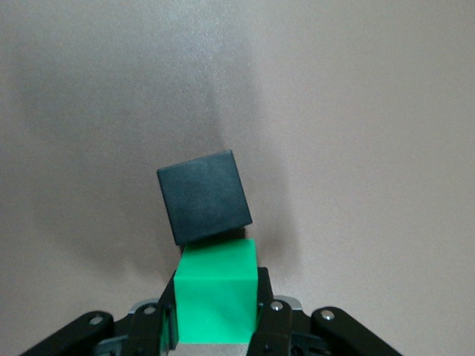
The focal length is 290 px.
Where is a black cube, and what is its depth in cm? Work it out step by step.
Location: (204, 196)
Opposite edges: (193, 159), (214, 234)
Apparent span = sqrt((214 - 193)^2 + (234 - 159)^2) = 78 px
True span ≈ 3.5 cm
Distance from the camera = focal length * true span / apparent span = 290 * 3.5 / 78 = 13.0 cm
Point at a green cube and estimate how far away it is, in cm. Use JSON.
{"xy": [216, 300], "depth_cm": 12.2}
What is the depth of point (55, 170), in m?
0.152
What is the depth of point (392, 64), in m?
0.171
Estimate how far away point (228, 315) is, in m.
0.123
